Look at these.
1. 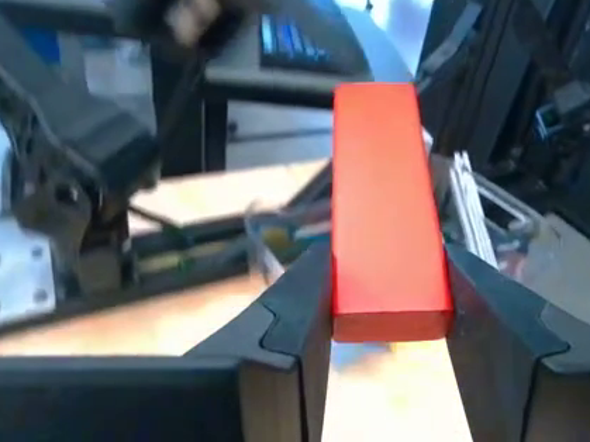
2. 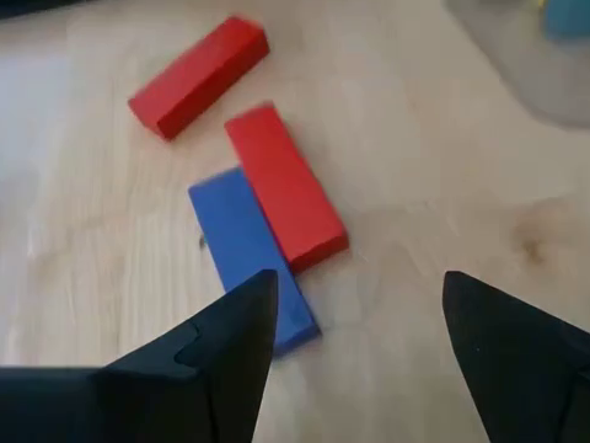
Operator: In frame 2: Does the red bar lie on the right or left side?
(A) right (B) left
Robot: (B)
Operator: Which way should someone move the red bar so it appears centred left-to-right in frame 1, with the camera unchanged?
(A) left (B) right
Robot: (A)
